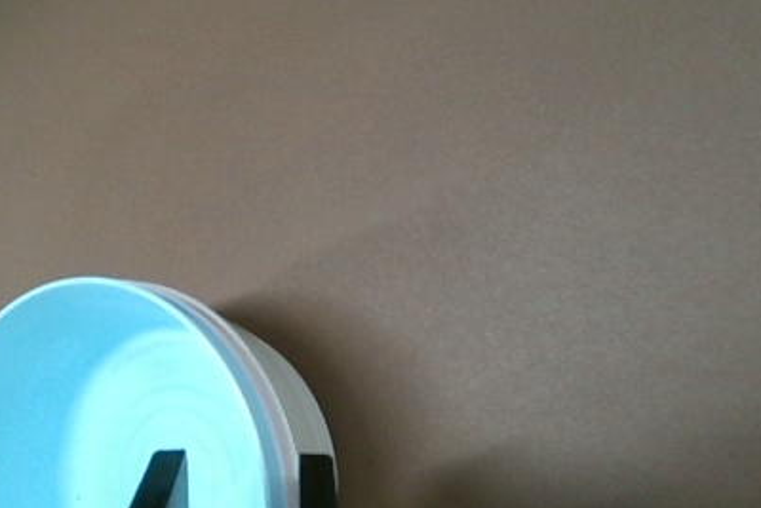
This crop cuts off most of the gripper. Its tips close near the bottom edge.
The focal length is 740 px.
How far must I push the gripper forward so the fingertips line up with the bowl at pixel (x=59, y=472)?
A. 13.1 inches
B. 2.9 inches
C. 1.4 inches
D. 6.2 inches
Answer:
B. 2.9 inches
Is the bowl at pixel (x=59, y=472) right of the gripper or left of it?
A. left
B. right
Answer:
A. left
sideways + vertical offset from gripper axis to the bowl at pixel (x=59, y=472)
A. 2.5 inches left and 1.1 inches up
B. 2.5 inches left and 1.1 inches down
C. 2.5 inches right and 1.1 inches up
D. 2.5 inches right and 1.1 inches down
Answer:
B. 2.5 inches left and 1.1 inches down
